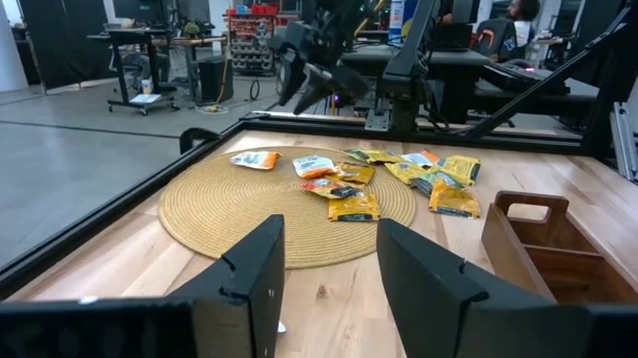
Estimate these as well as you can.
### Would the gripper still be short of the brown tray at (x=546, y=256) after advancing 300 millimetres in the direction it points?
nope

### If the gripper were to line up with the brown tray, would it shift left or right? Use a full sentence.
With the gripper as reference, the brown tray sits to the right.

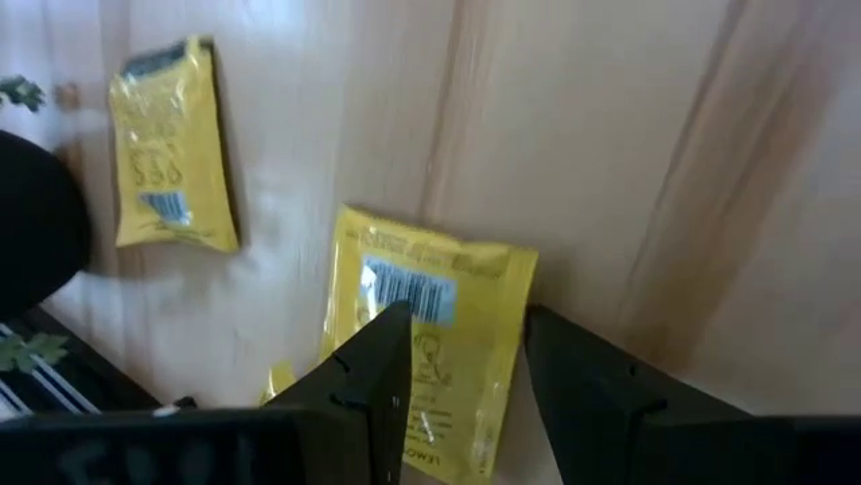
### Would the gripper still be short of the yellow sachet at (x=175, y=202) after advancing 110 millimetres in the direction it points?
nope

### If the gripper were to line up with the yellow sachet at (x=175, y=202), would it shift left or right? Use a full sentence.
With the gripper as reference, the yellow sachet at (x=175, y=202) sits to the left.

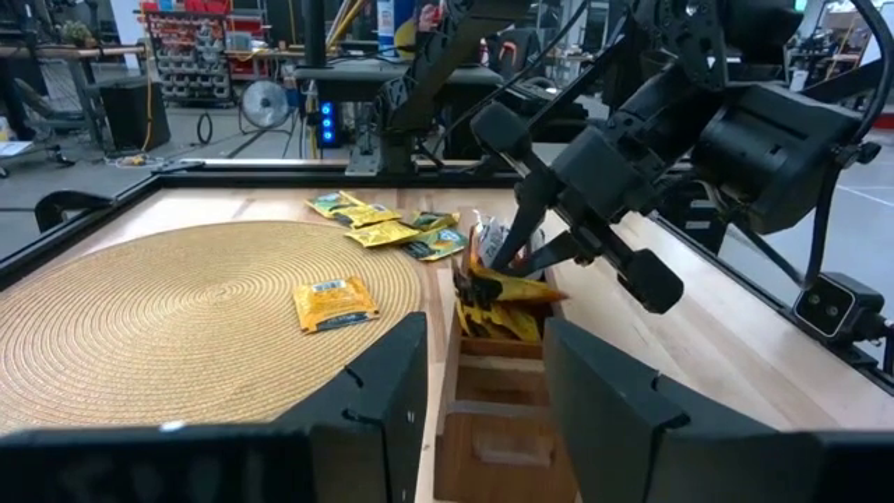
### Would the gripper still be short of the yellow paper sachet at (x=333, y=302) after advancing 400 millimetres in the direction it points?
nope

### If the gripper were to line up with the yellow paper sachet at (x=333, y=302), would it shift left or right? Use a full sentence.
With the gripper as reference, the yellow paper sachet at (x=333, y=302) sits to the left.

